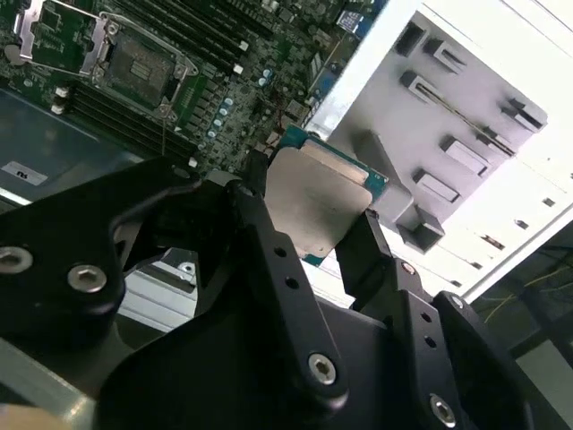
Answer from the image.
Depth check: which is nearer the camera, the cpu at (x=318, y=202) or the surface at (x=433, y=395)? -> I'd say the surface at (x=433, y=395).
For this image, is the surface at (x=105, y=23) less than 20 cm away from the camera? (Y/N) -> N
distance camera the surface at (x=511, y=322) -> The camera is 165.5 cm from the surface at (x=511, y=322).
How far back from the lens is the surface at (x=27, y=120)? -> Around 35.5 cm.
Estimate the camera's range to the surface at (x=263, y=390). -> Roughly 6.2 cm.
How far is the cpu at (x=318, y=202) from the surface at (x=157, y=398)? -> They're about 9.9 cm apart.
distance from the surface at (x=263, y=390) to the surface at (x=433, y=395)? -> That's roughly 3.3 cm.
